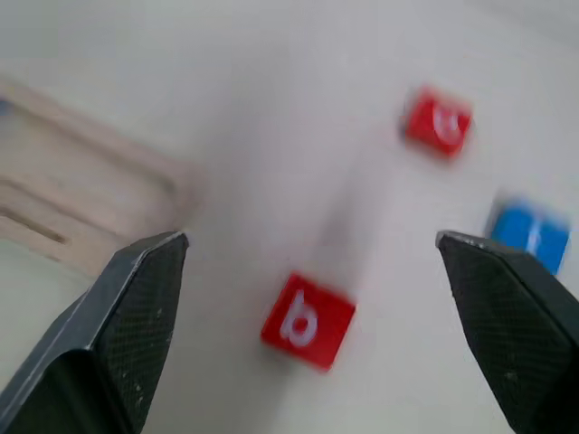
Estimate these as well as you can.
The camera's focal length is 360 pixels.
1. What depth would a depth sensor at the camera report for the blue block near [526, 228]?
roughly 163 millimeters
2. Does the red block near [306, 325] stretch wider than 13 millimeters? Answer yes or no.
yes
3. So how far away from us is the red block near [306, 325] in this picture?
roughly 142 millimeters
